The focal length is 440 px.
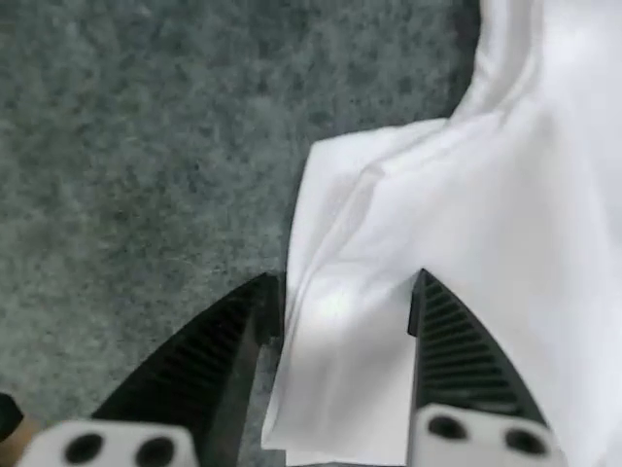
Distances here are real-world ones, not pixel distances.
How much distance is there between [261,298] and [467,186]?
0.059 m

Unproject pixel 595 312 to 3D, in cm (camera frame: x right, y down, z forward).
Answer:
(7.9, 2.3, 12.1)

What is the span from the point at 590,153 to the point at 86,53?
0.116 metres

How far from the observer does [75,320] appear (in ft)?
0.426

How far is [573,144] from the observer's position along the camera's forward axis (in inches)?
4.05

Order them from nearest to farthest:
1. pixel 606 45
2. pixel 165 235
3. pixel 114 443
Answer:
pixel 114 443 → pixel 606 45 → pixel 165 235

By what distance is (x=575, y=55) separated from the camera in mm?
95

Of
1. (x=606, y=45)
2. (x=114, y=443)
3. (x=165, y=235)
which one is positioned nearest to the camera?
(x=114, y=443)

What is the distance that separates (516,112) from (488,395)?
0.202ft

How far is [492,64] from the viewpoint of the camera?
97 millimetres

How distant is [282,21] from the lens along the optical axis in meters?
0.094

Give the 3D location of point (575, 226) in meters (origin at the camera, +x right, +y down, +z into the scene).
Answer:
(0.067, 0.000, 0.111)

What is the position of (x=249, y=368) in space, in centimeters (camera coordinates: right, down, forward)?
(-1.4, 3.5, 10.9)

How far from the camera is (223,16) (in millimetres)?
93

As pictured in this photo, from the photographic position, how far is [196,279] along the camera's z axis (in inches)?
4.87

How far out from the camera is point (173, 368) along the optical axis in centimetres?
9.3

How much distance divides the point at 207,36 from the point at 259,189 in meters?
0.036

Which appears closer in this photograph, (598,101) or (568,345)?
(598,101)

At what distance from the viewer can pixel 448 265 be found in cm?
11.7

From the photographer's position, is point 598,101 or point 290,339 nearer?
point 598,101
